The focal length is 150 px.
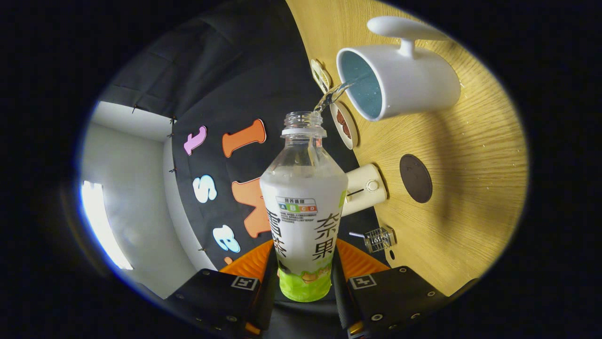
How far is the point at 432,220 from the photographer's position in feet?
0.606

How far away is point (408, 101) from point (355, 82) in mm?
68

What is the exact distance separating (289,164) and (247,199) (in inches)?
29.21

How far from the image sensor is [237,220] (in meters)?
0.797

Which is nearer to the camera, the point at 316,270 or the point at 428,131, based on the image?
the point at 316,270

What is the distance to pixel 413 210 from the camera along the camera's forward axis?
26.1cm

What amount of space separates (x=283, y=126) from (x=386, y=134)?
0.558m

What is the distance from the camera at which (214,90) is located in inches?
33.95

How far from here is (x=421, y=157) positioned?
188 millimetres

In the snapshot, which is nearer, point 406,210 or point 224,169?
point 406,210

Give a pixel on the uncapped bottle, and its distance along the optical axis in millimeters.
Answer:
[303, 207], 82 millimeters

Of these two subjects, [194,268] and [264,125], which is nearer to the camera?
[264,125]

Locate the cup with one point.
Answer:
(399, 71)

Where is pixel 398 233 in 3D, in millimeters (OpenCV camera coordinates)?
(284, 202, 375)

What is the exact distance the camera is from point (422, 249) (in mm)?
226

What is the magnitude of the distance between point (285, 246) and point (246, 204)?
29.26 inches

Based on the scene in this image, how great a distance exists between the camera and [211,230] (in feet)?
2.873

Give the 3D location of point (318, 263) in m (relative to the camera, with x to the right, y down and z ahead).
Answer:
(0.010, 0.076, 0.099)

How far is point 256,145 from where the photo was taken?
2.487ft
